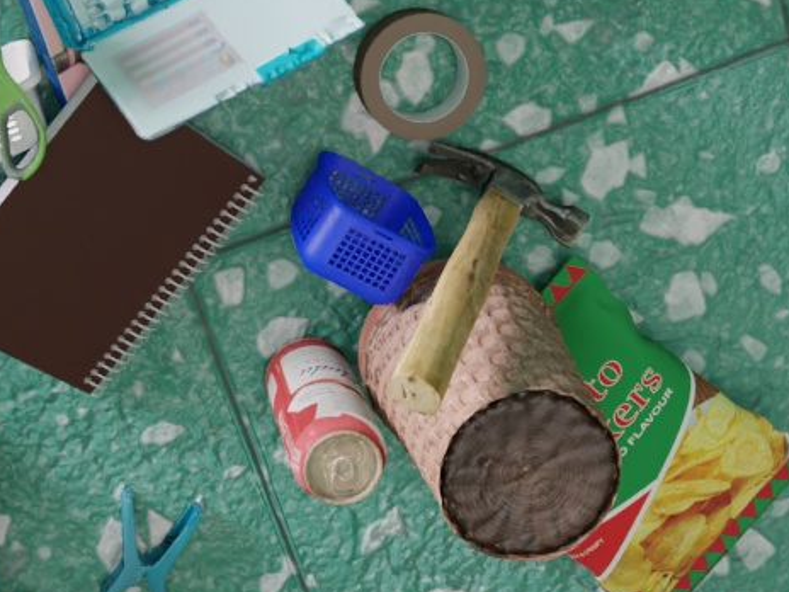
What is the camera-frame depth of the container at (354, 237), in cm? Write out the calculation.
Edge pixels: (296, 196), (425, 263)
Real size parallel to the image plane ≈ 10.5 cm
Size in the image = √((425 - 296)² + (263 - 196)²) = 145 px
Focal length ≈ 1560 px
Distance from the camera = focal length · real size / size in the image = 1560 · 10.5 / 145 = 113.0 cm
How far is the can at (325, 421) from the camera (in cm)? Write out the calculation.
Edge pixels: (292, 340), (356, 502)
Real size parallel to the image plane ≈ 12.6 cm
Size in the image = √((356 - 292)² + (502 - 340)²) = 174 px
Distance from the camera = focal length · real size / size in the image = 1560 · 12.6 / 174 = 113.0 cm
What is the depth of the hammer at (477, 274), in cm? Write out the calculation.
Edge pixels: (536, 184), (387, 392)
Real size parallel to the image plane ≈ 17.1 cm
Size in the image = √((536 - 387)² + (392 - 184)²) = 256 px
Distance from the camera = focal length · real size / size in the image = 1560 · 17.1 / 256 = 104.2 cm
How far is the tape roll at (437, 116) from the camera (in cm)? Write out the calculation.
Edge pixels: (353, 74), (486, 74)
Real size parallel to the image plane ≈ 9.7 cm
Size in the image = 486 - 353 = 133 px
Distance from the camera = focal length · real size / size in the image = 1560 · 9.7 / 133 = 113.8 cm
